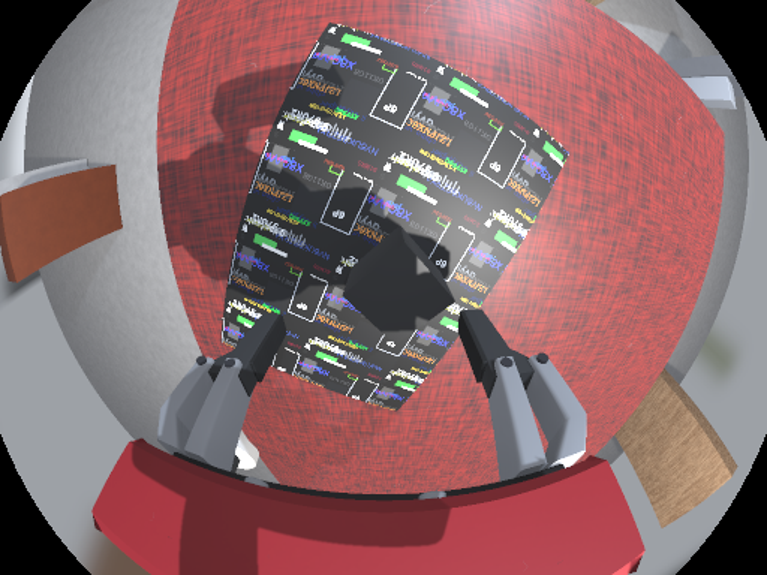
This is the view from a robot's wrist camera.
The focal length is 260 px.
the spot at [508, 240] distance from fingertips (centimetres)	9.0
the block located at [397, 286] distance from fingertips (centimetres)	2.4
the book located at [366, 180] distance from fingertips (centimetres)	7.0
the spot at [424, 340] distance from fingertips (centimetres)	5.8
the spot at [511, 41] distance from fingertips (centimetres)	18.4
